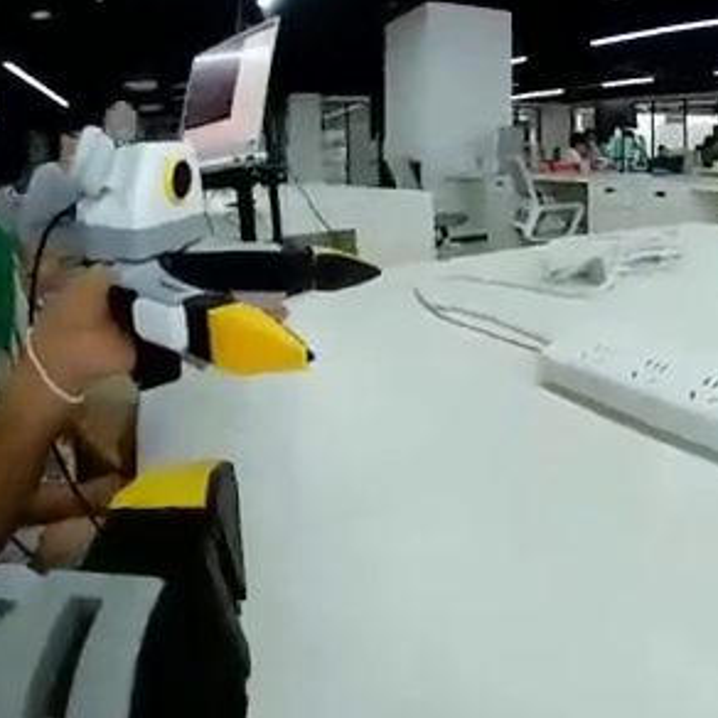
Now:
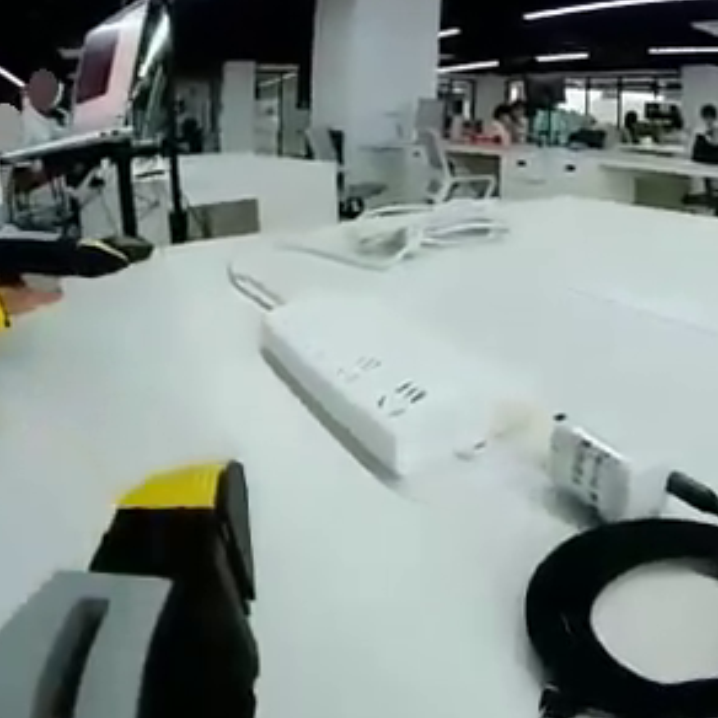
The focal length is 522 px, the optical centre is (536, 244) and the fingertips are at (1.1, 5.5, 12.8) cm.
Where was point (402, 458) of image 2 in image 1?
out of view
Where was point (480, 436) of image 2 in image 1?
out of view
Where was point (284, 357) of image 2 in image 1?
[585, 388]
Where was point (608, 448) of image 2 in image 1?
out of view
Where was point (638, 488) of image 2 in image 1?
out of view
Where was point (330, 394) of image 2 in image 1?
[684, 417]
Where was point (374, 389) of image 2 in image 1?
out of view
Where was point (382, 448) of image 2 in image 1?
out of view
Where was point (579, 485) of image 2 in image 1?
out of view
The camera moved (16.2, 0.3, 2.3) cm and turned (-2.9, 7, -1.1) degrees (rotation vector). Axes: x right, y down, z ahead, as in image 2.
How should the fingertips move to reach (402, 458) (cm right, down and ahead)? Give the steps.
Same point in image 1: out of view, so can't triangulate
Depth by eye ≈ 22.2 cm
Right of the camera ≈ -6.3 cm
Down from the camera ≈ 9.9 cm
From the fingertips = (right, down, depth) - fingertips = (-6.3, 9.9, 22.2) - (1.1, 5.5, 12.8) = (-7.4, 4.4, 9.4) cm
If I closed now, would that point be between the fingertips? no
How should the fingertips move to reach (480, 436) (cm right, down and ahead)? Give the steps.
Same point in image 1: out of view, so can't triangulate
Depth by eye ≈ 25.5 cm
Right of the camera ≈ -2.9 cm
Down from the camera ≈ 9.9 cm
From the fingertips = (right, down, depth) - fingertips = (-2.9, 9.9, 25.5) - (1.1, 5.5, 12.8) = (-4.0, 4.4, 12.7) cm
If I closed now, would that point be between the fingertips? no
